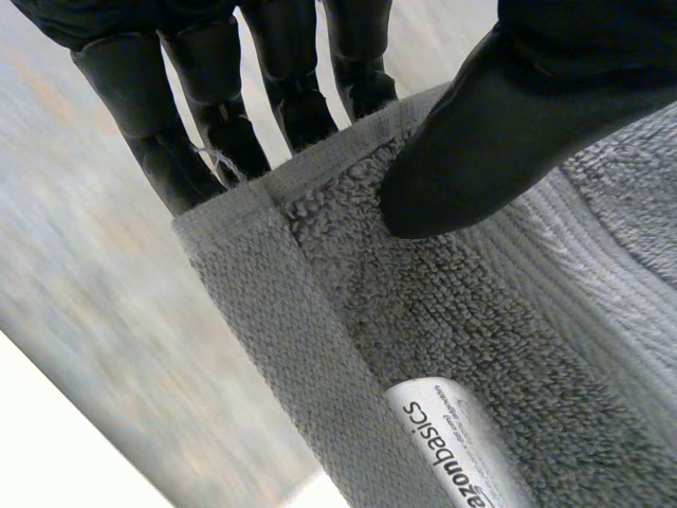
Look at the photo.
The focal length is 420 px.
Operator: How far would I have to move to get from the point at column 128, row 302 to the point at column 172, row 286 in a straight line?
(A) 111 mm
(B) 58 mm
Robot: B
Operator: How far away from the viewer does the point at column 123, row 158 sit?
(A) 791 mm
(B) 515 mm
Robot: B
Operator: What is the depth value of the point at column 172, row 286?
(A) 113 mm
(B) 534 mm
(C) 189 mm
(D) 318 mm
Robot: B
Operator: The point at column 4, row 303 — depth?
(A) 852 mm
(B) 503 mm
(C) 2447 mm
(D) 1444 mm
Robot: B
Operator: Please estimate how far the point at column 164, row 328 lies from the point at column 4, row 303.
(A) 89 mm
(B) 403 mm
(C) 189 mm
Robot: C
Operator: The point at column 14, row 157 is less than 1200 mm from camera, true?
(A) Yes
(B) No
Robot: A
